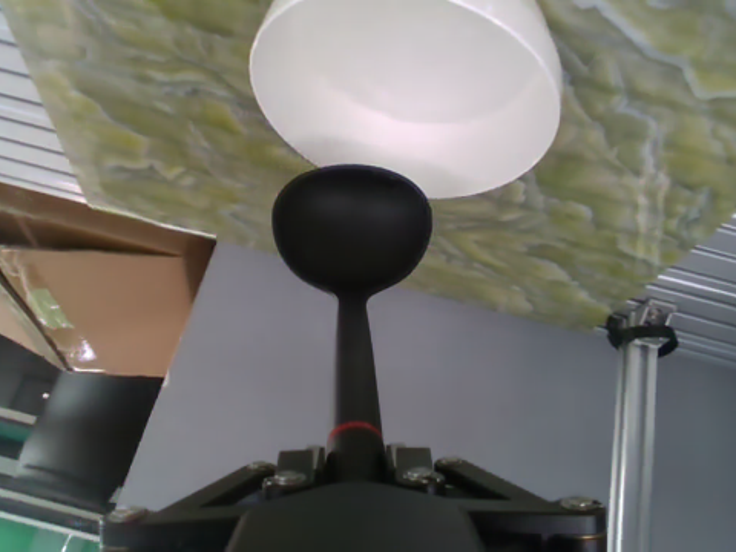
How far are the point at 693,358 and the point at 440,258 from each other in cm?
33.7

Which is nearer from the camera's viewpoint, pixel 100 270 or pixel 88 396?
pixel 100 270

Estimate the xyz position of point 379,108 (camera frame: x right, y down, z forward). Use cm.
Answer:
(0.8, -11.9, 49.2)

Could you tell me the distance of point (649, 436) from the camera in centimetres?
68.6

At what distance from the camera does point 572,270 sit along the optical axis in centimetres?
69.6

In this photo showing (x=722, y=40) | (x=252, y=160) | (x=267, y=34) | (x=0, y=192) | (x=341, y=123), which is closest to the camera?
(x=267, y=34)

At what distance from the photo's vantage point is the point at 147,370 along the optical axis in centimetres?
175.0

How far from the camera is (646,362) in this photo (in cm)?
72.9

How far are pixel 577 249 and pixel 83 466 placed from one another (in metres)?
2.167

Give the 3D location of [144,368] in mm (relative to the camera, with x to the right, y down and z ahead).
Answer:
(-557, 232, 1737)

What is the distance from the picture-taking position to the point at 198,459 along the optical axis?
2.537 ft

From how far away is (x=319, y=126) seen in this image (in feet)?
1.549

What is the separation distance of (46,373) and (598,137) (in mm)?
3961

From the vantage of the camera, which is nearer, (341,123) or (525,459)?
(341,123)

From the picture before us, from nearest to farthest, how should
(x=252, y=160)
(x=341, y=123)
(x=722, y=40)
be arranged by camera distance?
(x=722, y=40) < (x=341, y=123) < (x=252, y=160)

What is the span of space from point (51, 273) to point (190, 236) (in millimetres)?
274

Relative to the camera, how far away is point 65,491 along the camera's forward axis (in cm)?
234.3

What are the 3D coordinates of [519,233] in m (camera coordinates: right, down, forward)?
(0.143, -0.040, 0.656)

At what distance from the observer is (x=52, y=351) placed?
1598 mm

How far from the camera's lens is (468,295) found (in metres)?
0.795

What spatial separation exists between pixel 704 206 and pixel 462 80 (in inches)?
9.48

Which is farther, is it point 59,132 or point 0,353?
point 0,353

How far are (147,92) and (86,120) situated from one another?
97 mm
